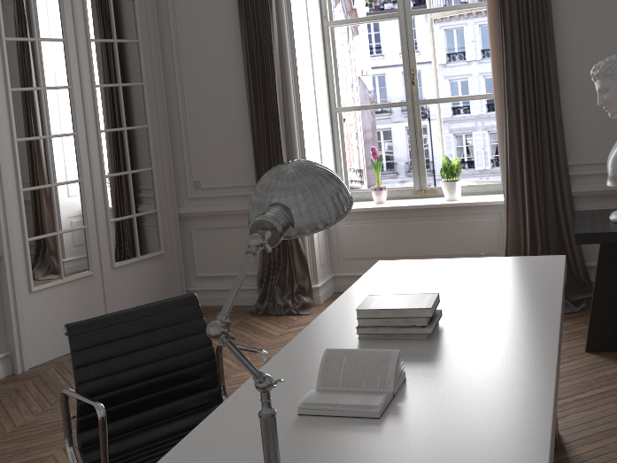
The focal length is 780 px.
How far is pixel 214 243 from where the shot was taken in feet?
21.1

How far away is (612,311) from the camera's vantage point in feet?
14.5

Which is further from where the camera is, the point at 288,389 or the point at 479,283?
the point at 479,283

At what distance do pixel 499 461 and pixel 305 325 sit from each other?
13.0 ft

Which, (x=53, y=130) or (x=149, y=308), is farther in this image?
(x=53, y=130)

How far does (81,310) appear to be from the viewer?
18.7ft

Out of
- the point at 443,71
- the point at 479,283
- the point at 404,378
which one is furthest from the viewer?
the point at 443,71

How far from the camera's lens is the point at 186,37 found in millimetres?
6194

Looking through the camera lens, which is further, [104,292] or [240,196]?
[240,196]

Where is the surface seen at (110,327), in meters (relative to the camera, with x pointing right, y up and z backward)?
(-0.66, -0.31, -2.69)

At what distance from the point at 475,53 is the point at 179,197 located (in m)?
4.25

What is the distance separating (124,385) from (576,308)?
359 centimetres

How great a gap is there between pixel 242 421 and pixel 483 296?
4.27ft

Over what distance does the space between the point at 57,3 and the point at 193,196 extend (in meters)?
1.84

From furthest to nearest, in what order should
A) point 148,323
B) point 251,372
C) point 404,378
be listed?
point 148,323, point 404,378, point 251,372

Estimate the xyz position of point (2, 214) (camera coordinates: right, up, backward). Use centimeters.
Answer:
(-196, 11, -512)

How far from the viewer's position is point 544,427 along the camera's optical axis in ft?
6.20

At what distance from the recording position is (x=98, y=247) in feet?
19.0

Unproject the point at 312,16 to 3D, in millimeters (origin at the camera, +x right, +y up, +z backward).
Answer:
(26, 1756, -6258)

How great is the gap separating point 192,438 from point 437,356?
81 centimetres

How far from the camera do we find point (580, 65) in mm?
5258

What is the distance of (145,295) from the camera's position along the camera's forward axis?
618 cm

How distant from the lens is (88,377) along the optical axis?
2609mm
